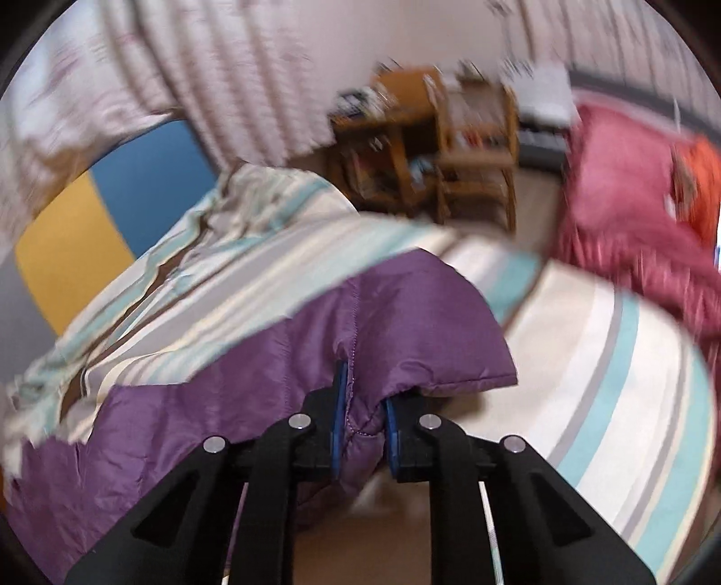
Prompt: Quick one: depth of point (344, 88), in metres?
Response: I'd estimate 1.303 metres.

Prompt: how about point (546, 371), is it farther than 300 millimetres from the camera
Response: No.

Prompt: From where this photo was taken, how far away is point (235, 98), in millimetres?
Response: Roughly 777 millimetres from the viewpoint.

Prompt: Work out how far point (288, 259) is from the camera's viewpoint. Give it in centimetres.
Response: Roughly 33.1 centimetres.

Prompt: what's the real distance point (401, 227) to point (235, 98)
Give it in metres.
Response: roughly 0.981 metres

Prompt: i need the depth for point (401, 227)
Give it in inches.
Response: I'd estimate 13.2 inches.

